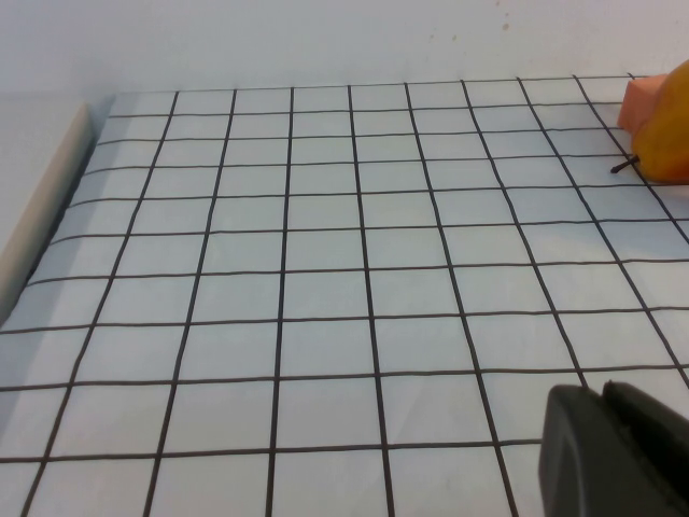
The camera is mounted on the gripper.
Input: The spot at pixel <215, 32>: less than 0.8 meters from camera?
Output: yep
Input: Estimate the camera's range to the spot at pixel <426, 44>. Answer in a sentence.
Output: The range from the camera to the spot at pixel <426, 44> is 0.498 meters.
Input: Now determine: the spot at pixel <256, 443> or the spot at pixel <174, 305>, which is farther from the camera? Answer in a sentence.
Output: Of the spot at pixel <256, 443> and the spot at pixel <174, 305>, the one farther from the camera is the spot at pixel <174, 305>.
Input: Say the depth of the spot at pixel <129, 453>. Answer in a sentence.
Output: The camera is separated from the spot at pixel <129, 453> by 0.264 meters.
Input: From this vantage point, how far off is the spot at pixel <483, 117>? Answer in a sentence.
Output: From the lens, the spot at pixel <483, 117> is about 0.478 meters away.
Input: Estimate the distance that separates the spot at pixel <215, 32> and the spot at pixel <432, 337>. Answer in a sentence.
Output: In the real scene, the spot at pixel <215, 32> and the spot at pixel <432, 337> are separated by 0.297 meters, point to point.
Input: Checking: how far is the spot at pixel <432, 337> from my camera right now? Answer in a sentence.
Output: The distance from the camera to the spot at pixel <432, 337> comes out to 0.312 meters.
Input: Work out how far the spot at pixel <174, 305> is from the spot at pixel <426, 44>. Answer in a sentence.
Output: The spot at pixel <174, 305> and the spot at pixel <426, 44> are 0.292 meters apart.
